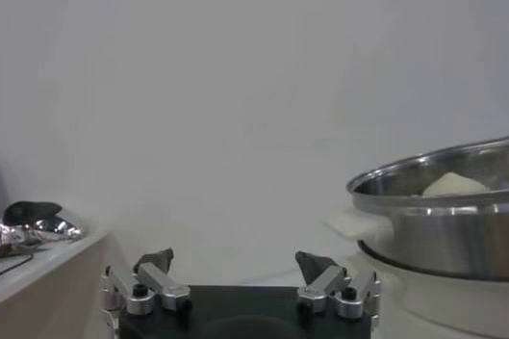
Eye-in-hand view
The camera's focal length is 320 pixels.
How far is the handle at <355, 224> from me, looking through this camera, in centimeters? 33.1 centimeters
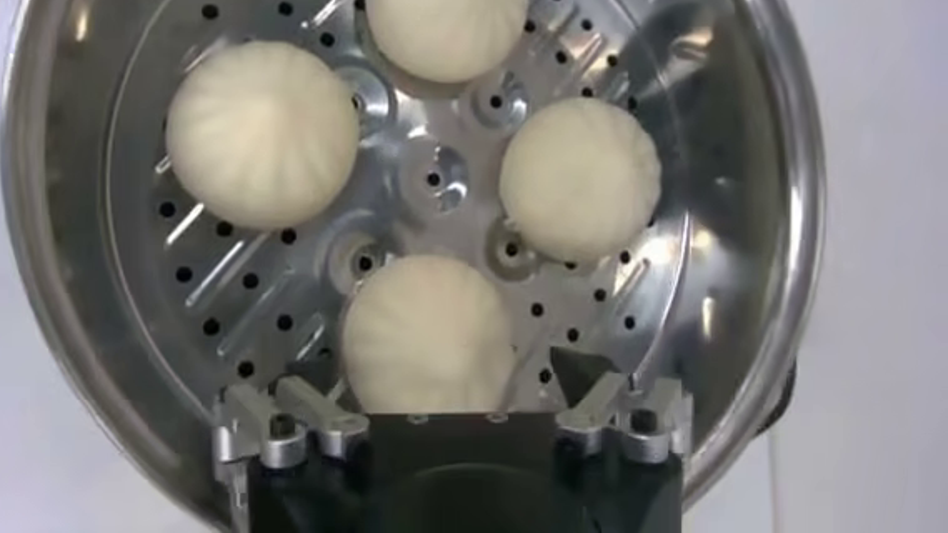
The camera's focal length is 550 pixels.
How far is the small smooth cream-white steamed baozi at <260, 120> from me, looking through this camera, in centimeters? 20.3 centimeters
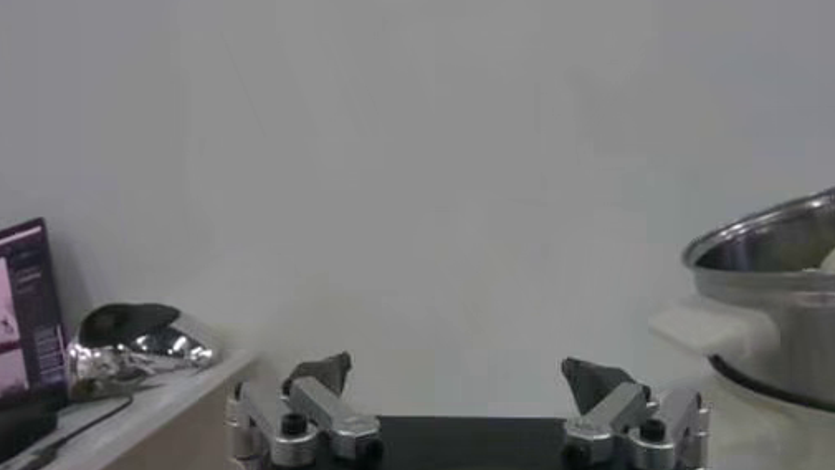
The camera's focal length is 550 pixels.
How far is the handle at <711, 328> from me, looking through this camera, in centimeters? 30.7 centimeters
